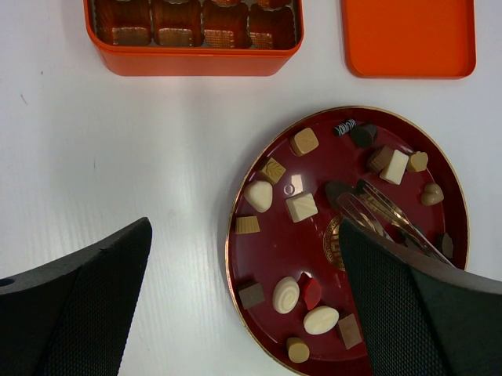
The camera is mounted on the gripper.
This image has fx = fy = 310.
Turning the photo upside down by flipping it top to bottom, on which side would the orange lid appear, right or left?
Answer:
right
Would the orange lid be left of centre in a horizontally flipped copy of this image?
Answer:
yes
